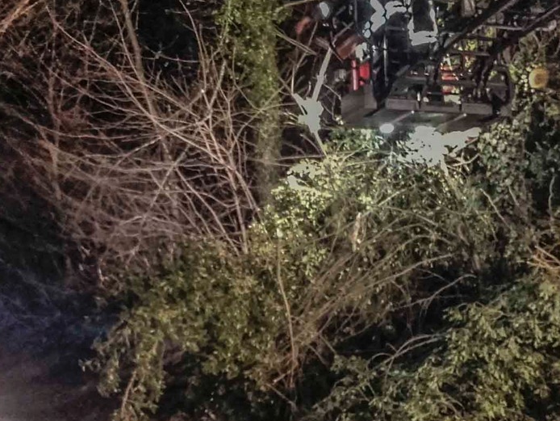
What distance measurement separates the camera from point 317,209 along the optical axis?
1134cm

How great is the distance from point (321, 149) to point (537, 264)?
298 centimetres

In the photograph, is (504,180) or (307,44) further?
(307,44)

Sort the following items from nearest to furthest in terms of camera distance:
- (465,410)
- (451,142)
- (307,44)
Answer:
1. (465,410)
2. (451,142)
3. (307,44)

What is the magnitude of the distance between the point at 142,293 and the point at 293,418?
7.93 feet

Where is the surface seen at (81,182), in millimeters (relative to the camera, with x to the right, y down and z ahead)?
(-2633, -376, 13986)

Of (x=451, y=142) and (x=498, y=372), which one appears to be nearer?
(x=498, y=372)

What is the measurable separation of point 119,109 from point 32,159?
2466mm

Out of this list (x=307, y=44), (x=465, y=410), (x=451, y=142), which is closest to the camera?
(x=465, y=410)

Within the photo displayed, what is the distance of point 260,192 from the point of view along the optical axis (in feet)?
39.9

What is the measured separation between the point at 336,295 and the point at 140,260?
2.72m

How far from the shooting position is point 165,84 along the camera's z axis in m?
12.2

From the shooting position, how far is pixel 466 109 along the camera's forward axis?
29.6ft

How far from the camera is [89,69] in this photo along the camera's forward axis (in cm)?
1294

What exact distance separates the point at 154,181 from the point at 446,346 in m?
4.23

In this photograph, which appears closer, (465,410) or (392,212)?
(465,410)

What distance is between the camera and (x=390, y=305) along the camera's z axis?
1107 centimetres

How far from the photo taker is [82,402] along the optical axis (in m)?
20.9

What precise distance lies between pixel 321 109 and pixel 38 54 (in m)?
4.10

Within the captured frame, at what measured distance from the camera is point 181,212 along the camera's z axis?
40.4 feet

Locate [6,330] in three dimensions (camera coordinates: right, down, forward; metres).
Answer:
(-6.47, 2.82, 24.72)

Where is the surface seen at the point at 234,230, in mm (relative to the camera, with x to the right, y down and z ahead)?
(-530, 234, 12263)

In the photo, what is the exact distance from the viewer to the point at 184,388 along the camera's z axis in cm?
1431
